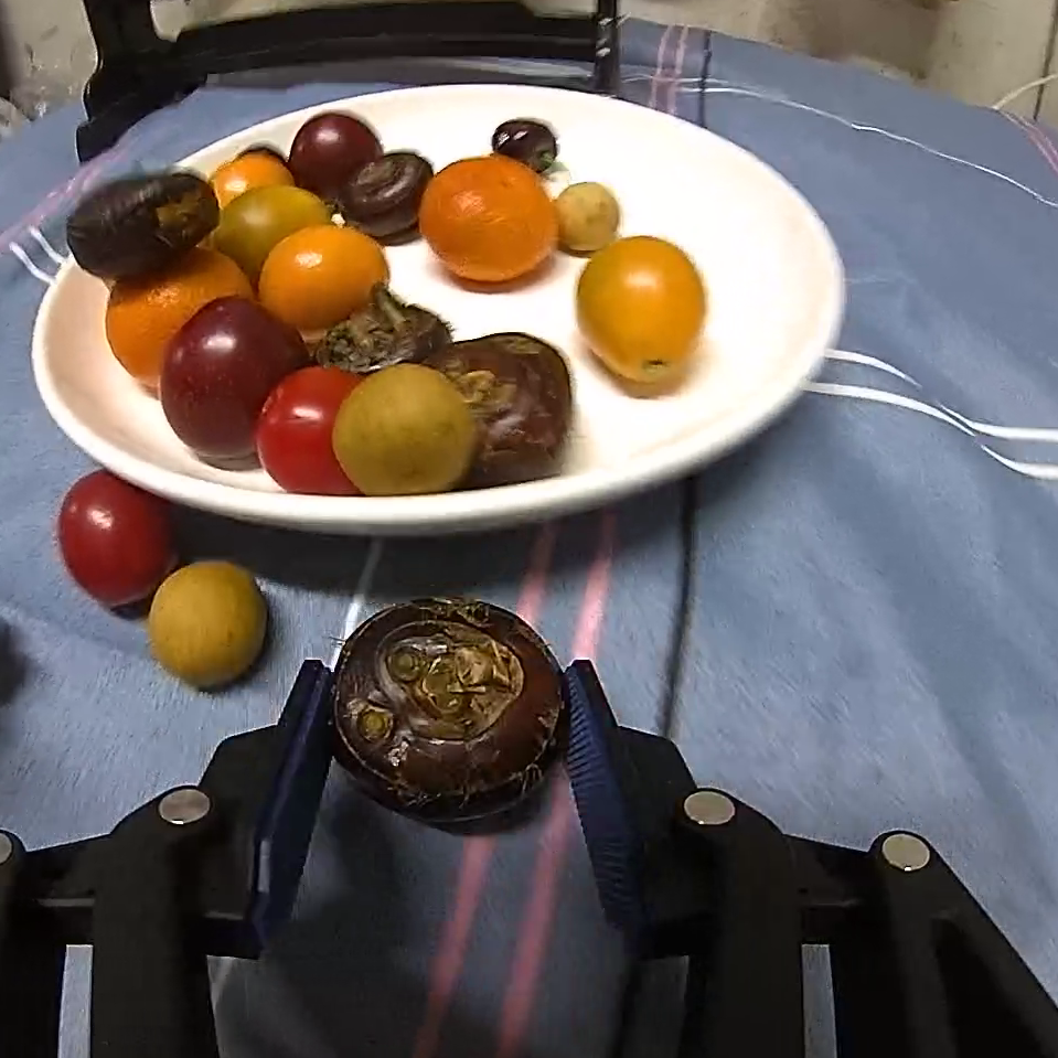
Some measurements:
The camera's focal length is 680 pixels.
**To put a marker next to the small yellow-brown round fruit at <210, 615> on the side farthest from the yellow-green fruit at <405, 430>, should it go on the left or right of the small yellow-brown round fruit at <210, 615> in the photo?
A: right B: left**
B

**When the yellow-green fruit at <405, 430> is pulled away from the small yellow-brown round fruit at <210, 615>, which side of the yellow-green fruit at <405, 430> goes last, left or right?
A: right B: left**
B

